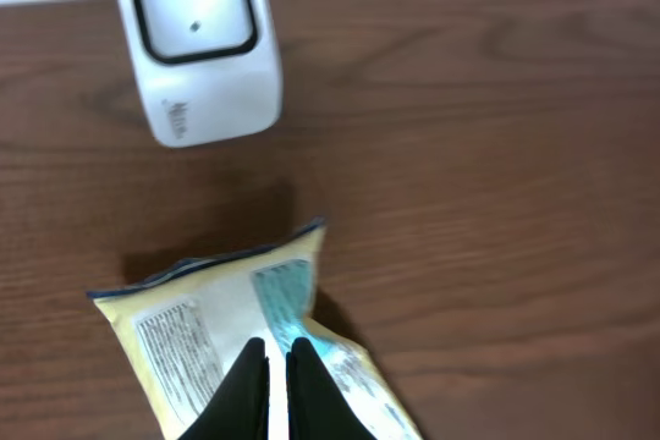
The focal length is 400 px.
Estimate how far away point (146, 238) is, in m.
0.266
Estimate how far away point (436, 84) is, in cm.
32.4
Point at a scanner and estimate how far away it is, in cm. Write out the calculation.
Location: (202, 42)
Edge pixels: (136, 77), (276, 49)
Size in pixels = sqrt((276 - 136)**2 + (77 - 49)**2) = 143 px
Physical size ~ 8.5 cm
Distance = focal length * physical size / size in pixels = 400 * 8.5 / 143 = 23.8 cm
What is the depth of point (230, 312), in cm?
20.4
